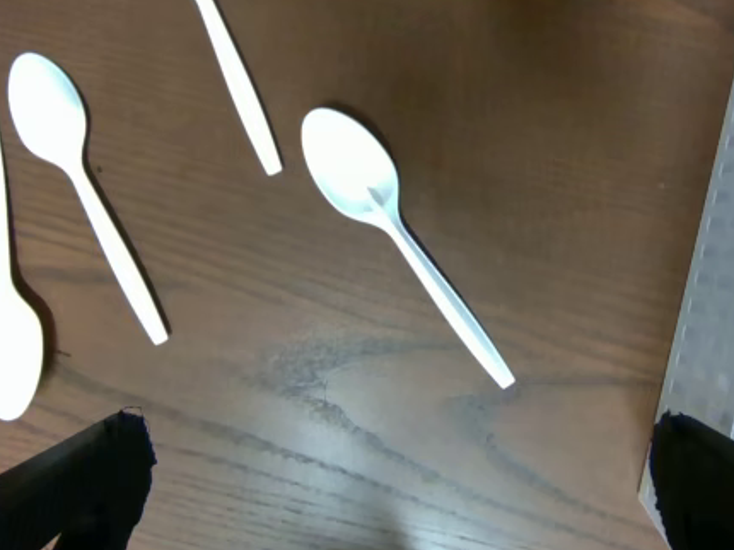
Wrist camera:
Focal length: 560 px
> Which direction and how far sideways to align the fingertips with the white plastic spoon at (9,327)? A rough figure will do.
Left by 20 centimetres
> Report the distance the white plastic spoon at (9,327) lies ahead of the fingertips along the gripper's heading. A rough figure will do.
17 centimetres
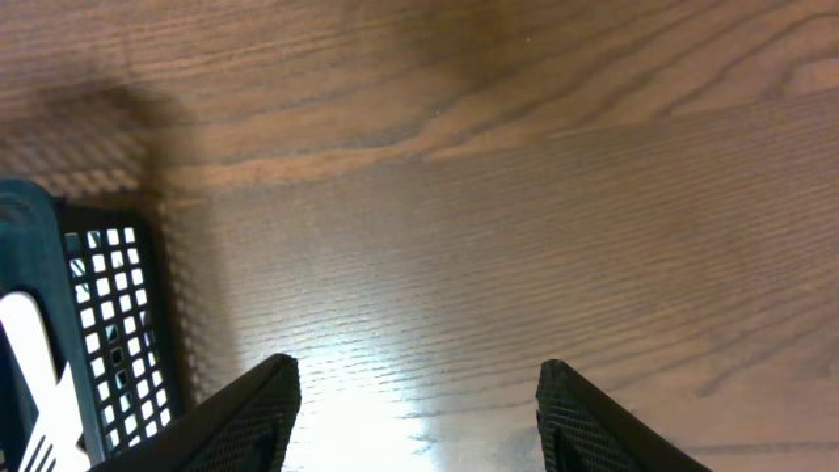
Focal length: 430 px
> Which direction and how far sideways to align the fingertips with the black basket at (76,251)? A rough figure will do.
Left by 16 centimetres
> Report the distance the black basket at (76,251) lies ahead of the fingertips along the gripper's heading. A rough figure will do.
10 centimetres
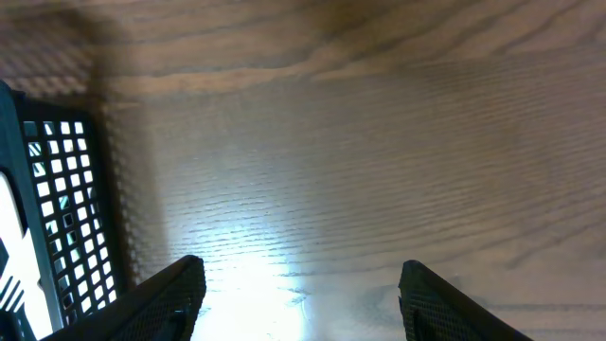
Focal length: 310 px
> Which direction and how far sideways to align the fingertips with the black basket at (51,162)? A rough figure will do.
Left by 16 centimetres
> Report the distance the black basket at (51,162) lies ahead of the fingertips along the gripper's heading. A rough figure will do.
10 centimetres
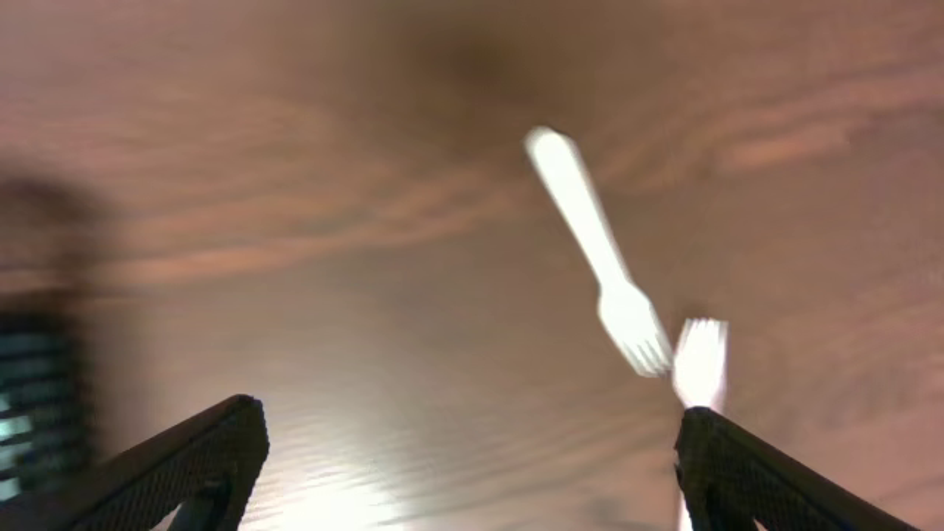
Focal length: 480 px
> Which direction and how far sideways to align the fingertips with the white fork at (627,314)? A rough figure will do.
Right by 10 centimetres
> Report the distance the white fork at (627,314) lies ahead of the fingertips along the gripper's heading. A rough figure will do.
19 centimetres
